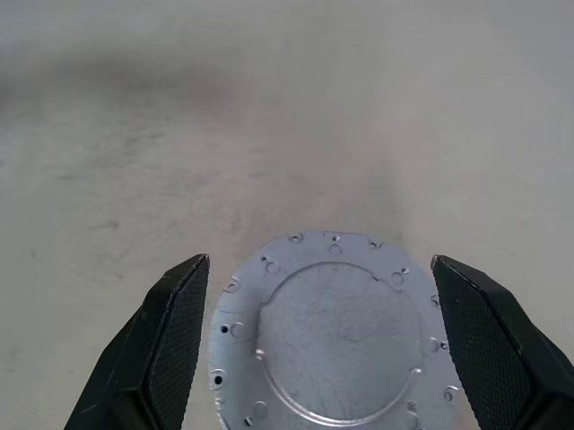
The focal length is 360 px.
Operator: depth from camera for pixel x=341, y=217
Give it in centimetres.
Robot: About 20.8 centimeters.
Operator: Between pixel x=339, y=307 and pixel x=489, y=296, which is further from where the shot was taken?
Robot: Pixel x=339, y=307.
Operator: I'd like to know the distance between pixel x=341, y=217 and pixel x=339, y=307. Give it in centimetres.
Robot: About 9.2 centimeters.
Operator: Which would the camera see as farther away: pixel x=302, y=269 or pixel x=403, y=371?
Robot: Pixel x=302, y=269.
Operator: Which of these is closer to the viewer: pixel x=369, y=392 or pixel x=108, y=360?
Robot: Pixel x=108, y=360.
Operator: Determine the distance from pixel x=302, y=269 to pixel x=489, y=296. Give it in centimetres.
Robot: About 6.7 centimeters.
Operator: Pixel x=403, y=371 and pixel x=108, y=360: distance? Give it in centimetres.
Robot: About 8.5 centimeters.
